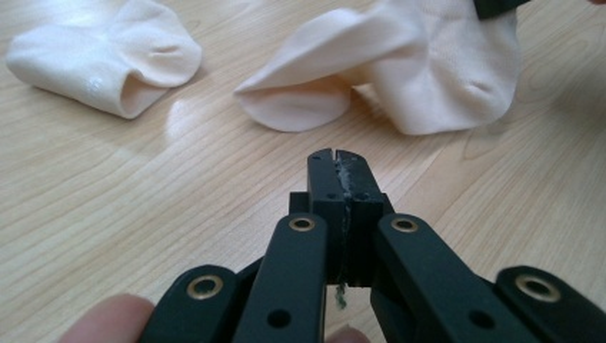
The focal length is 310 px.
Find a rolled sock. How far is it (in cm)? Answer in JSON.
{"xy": [107, 60], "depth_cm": 17.0}
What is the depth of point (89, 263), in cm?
12.7
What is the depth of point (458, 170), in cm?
16.7
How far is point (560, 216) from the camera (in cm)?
15.3
